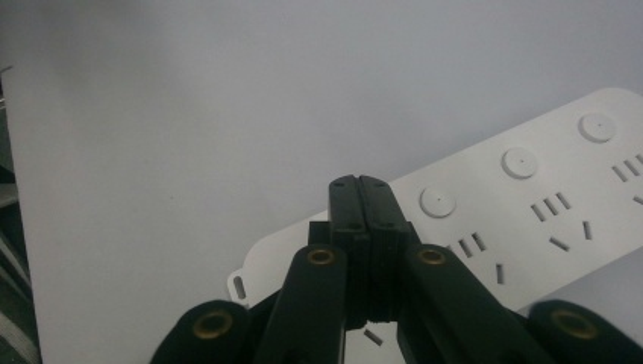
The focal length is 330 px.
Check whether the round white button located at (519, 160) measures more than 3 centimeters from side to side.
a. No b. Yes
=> a
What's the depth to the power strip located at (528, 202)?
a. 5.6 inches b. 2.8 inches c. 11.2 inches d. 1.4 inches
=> a
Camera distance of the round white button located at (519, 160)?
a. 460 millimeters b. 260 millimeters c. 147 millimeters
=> c
